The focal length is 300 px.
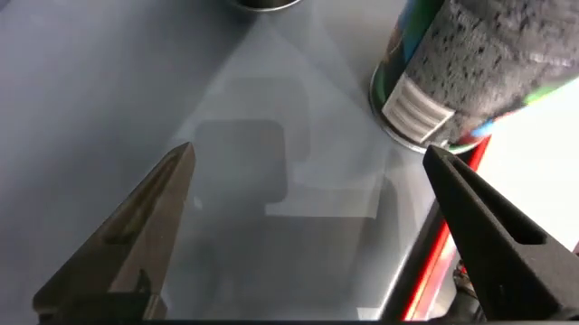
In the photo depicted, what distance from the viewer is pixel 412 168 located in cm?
15.2

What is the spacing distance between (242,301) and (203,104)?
108 mm

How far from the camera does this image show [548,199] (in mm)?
153

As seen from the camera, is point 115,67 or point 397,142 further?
point 115,67

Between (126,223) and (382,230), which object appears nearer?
(126,223)

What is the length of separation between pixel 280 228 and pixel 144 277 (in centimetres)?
7.8

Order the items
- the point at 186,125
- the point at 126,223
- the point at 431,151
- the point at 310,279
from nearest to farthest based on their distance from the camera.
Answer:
1. the point at 126,223
2. the point at 431,151
3. the point at 310,279
4. the point at 186,125

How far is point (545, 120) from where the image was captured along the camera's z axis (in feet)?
0.535

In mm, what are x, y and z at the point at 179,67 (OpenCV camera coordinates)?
(-64, -61, 180)

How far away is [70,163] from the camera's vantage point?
168mm

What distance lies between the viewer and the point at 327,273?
0.141m

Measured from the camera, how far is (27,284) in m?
0.151

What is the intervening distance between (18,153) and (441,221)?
0.769 ft

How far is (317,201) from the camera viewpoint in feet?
0.496

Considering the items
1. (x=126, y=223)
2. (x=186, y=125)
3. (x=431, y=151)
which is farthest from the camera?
(x=186, y=125)

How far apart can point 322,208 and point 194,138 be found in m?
0.080

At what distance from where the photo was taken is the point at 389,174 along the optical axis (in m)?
0.152

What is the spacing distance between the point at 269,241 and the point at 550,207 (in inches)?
5.70

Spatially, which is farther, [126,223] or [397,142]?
[397,142]

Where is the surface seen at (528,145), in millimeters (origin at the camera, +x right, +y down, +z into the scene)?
(131, -12, 160)

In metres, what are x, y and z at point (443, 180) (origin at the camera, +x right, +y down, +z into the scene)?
(0.059, 0.004, 0.111)

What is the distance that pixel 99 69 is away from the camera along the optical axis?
0.185 meters

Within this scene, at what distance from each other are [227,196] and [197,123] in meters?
0.046
